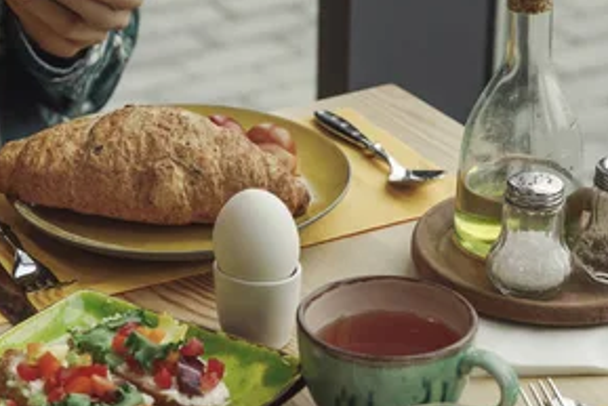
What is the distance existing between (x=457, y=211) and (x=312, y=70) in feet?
6.39

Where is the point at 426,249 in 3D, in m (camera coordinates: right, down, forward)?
(0.11, 0.04, 1.47)

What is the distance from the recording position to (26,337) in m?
1.32

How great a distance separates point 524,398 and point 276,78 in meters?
2.16

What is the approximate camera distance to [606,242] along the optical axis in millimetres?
1410

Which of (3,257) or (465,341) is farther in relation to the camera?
(3,257)

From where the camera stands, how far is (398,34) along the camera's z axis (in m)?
2.83

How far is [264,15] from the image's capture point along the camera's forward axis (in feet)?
11.4

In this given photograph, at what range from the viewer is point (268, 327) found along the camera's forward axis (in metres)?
1.35

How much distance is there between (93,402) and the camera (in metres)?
1.19

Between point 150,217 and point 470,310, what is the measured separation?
1.27ft

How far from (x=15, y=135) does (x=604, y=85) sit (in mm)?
1271

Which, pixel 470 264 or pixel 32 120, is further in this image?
pixel 32 120

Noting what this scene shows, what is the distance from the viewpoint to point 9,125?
1938 millimetres

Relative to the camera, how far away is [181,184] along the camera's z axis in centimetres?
150

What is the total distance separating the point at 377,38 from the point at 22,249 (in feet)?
4.66

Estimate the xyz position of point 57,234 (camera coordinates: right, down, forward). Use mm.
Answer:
(-223, 28, 1488)

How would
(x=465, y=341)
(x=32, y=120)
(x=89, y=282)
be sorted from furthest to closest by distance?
(x=32, y=120) → (x=89, y=282) → (x=465, y=341)

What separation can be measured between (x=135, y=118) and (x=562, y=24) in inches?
59.0

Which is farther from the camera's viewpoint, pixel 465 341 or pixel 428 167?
pixel 428 167

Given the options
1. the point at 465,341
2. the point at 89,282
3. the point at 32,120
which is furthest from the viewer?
the point at 32,120

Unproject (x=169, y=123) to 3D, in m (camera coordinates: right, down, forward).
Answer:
(-0.13, -0.08, 1.56)

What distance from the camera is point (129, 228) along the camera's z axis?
1.52 m
